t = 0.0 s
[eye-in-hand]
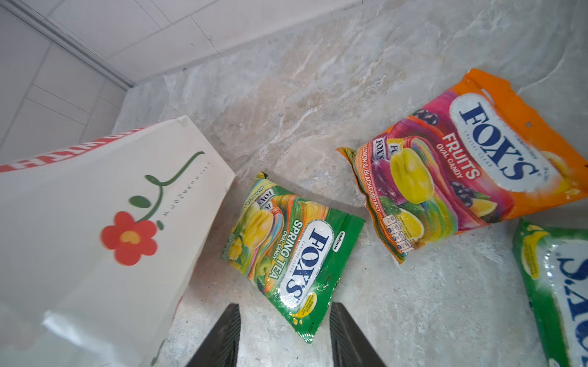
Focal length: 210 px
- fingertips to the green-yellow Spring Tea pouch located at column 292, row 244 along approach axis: 13.6 cm.
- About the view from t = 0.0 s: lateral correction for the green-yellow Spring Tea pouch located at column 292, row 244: 1.3 cm right.
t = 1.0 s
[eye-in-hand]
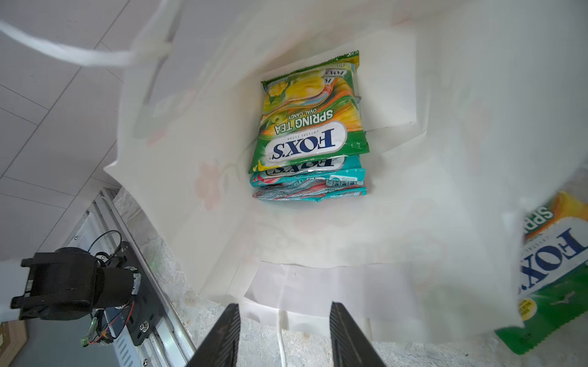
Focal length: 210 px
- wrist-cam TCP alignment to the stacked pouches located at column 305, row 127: 2.9 cm right, 4.6 cm up.
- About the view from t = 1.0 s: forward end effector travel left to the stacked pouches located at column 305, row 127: 19.5 cm.
